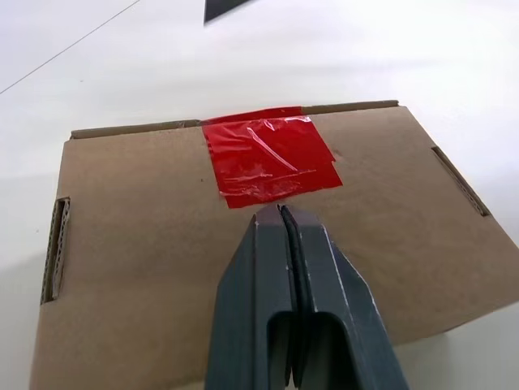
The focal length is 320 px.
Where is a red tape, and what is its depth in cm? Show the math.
Location: (268, 160)
Edge pixels: (213, 167), (323, 141)
Size in pixels = √((323 - 213)² + (167 - 141)²) = 113 px
True size ≈ 4.6 cm
Depth = focal length × true size / size in pixels = 320 × 4.6 / 113 = 13.0 cm
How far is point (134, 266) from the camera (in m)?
0.094
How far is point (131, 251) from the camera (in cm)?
9.7
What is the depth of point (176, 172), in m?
0.116
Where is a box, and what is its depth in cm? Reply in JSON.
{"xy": [147, 235], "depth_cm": 10.0}
